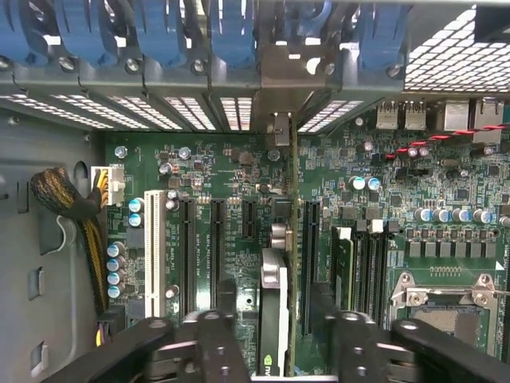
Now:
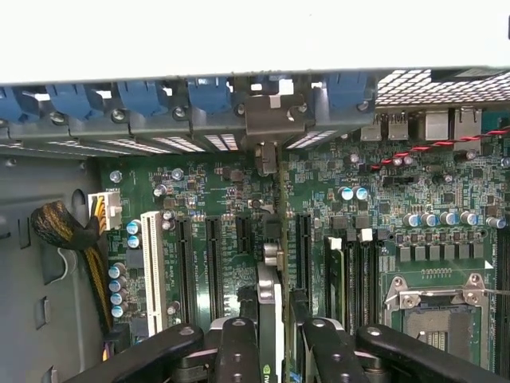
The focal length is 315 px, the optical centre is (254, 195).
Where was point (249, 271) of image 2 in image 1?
[253, 258]
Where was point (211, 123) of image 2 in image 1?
[231, 80]
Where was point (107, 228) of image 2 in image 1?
[109, 203]
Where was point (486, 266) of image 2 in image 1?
[497, 267]
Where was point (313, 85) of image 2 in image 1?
[342, 47]
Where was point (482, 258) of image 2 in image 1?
[494, 258]
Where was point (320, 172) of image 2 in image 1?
[332, 160]
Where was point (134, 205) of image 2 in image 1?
[137, 183]
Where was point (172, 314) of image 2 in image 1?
[170, 298]
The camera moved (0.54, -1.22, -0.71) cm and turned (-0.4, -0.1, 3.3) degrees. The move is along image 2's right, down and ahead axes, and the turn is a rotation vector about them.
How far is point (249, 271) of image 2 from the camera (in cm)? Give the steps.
Match in image 1: (253, 258)
Lens distortion: small
Corrected for the turn = (253, 258) rotated by (0.4, 0.1, -3.3) degrees = (257, 256)
Disparity in y = 256 - 271 = -15 px
Pixels from centre = 256 - 195 = 61 px
Depth = (focal length · move down - pixels from centre · move ahead) / disparity = (315 · (-1.22) - 61 · (-0.71)) / (-15) = (-384.3 - (-43.31)) / (-15) = -340.99 / (-15) = 22.7 cm
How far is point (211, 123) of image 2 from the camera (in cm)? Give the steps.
Match in image 1: (231, 80)
Lens distortion: small
Corrected for the turn = (231, 80) rotated by (0.4, 0.1, -3.3) degrees = (225, 79)
Disparity in y = 79 - 123 = -44 px
Pixels from centre = 79 - 195 = -116 px
Depth = (focal length · move down - pixels from centre · move ahead) / disparity = (315 · (-1.22) - (-116) · (-0.71)) / (-44) = (-384.3 - 82.36) / (-44) = -466.66 / (-44) = 10.6 cm
